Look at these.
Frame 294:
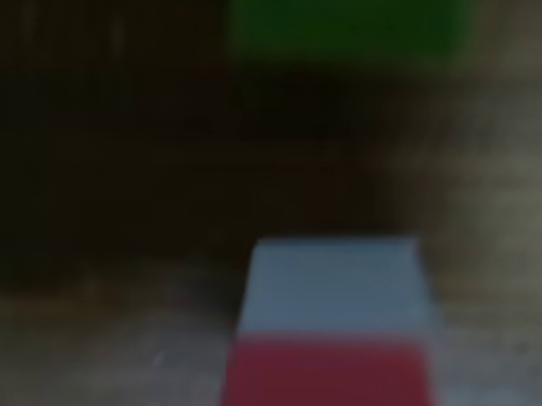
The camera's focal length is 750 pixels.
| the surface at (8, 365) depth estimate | 13.4 cm |
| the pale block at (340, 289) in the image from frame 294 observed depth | 10.9 cm |
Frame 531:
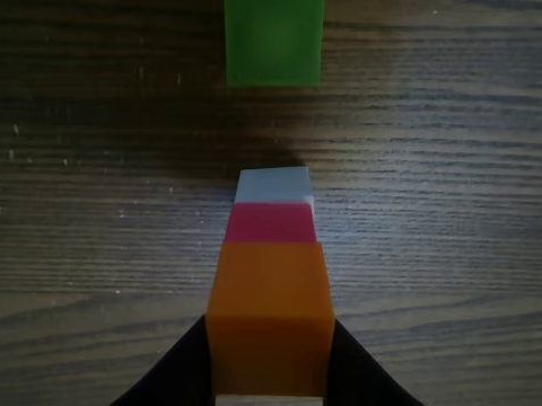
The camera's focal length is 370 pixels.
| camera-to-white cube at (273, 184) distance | 12.7 cm |
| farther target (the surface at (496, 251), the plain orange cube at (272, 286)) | The surface at (496, 251) |
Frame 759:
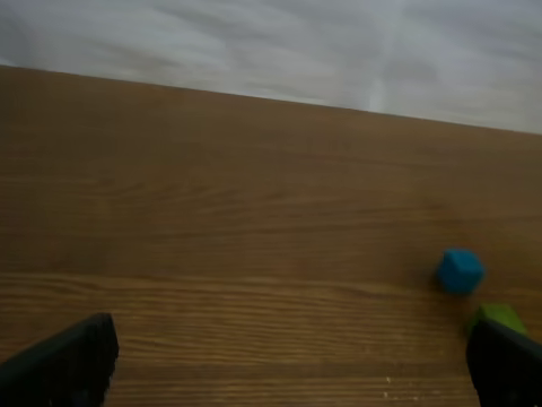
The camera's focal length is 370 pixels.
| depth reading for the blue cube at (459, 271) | 30.5 cm |
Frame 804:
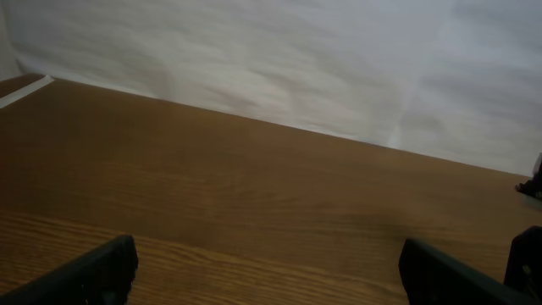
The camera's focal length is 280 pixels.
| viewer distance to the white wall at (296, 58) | 57.1 cm |
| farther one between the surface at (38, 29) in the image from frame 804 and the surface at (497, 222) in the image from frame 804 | The surface at (38, 29) in the image from frame 804 |
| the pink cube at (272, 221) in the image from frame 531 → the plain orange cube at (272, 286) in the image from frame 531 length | 2.7 cm |
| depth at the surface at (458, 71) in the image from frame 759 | 59.5 cm |
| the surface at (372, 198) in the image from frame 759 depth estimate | 41.5 cm |
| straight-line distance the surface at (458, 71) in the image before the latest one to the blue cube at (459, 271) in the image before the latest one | 43.0 cm |
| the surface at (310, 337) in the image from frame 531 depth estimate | 7.6 cm |
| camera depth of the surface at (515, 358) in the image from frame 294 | 12.8 cm |
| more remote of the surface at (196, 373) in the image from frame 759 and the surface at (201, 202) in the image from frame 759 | The surface at (201, 202) in the image from frame 759 |
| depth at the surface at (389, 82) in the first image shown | 11.1 cm |
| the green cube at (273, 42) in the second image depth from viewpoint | 9.7 cm |
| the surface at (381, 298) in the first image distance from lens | 10.6 cm |
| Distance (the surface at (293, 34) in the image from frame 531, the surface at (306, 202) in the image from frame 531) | 4.8 cm |
